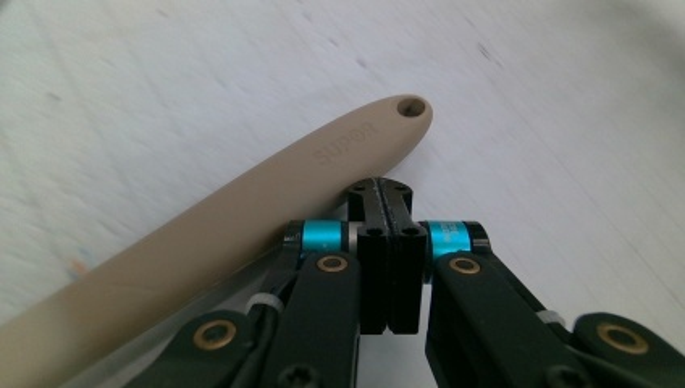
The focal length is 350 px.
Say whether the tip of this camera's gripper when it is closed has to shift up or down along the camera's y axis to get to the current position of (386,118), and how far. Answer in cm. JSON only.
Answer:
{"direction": "up", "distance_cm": 3.0}

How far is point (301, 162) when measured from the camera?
0.09m

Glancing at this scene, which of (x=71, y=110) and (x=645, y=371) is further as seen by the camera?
(x=71, y=110)

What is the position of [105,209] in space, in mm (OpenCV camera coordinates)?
(-62, 4, 91)

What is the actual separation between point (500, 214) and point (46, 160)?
14.7cm

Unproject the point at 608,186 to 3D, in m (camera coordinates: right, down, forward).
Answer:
(0.128, -0.003, 0.167)

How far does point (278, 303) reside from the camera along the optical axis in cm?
6.3

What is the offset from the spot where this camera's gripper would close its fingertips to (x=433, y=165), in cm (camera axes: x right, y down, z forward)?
(2.5, -1.8, 2.2)

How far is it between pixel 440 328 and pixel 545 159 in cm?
12.6

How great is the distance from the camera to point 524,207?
0.14 meters

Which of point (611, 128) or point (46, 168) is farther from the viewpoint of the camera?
point (611, 128)

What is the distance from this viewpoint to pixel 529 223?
5.50 inches

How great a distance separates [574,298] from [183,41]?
17.1 cm

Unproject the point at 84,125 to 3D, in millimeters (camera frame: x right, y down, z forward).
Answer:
(-73, -19, 99)

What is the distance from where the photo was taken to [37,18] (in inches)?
4.23

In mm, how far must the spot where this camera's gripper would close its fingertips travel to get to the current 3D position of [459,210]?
38

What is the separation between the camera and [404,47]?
15.9cm

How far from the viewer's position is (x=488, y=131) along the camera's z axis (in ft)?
0.51

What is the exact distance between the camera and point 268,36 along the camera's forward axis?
0.444 ft

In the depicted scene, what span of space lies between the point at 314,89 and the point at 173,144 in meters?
0.05

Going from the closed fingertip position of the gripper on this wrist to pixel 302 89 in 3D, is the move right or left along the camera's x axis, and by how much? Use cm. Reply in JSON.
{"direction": "left", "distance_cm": 2.4}

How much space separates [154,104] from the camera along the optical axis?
108 mm

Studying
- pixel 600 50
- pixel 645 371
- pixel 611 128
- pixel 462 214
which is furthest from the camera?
pixel 600 50

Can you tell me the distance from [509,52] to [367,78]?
95 millimetres

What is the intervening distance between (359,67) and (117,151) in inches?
3.68

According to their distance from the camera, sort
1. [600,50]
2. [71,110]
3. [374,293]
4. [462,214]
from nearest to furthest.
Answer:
[374,293], [71,110], [462,214], [600,50]

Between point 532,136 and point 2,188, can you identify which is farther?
point 532,136
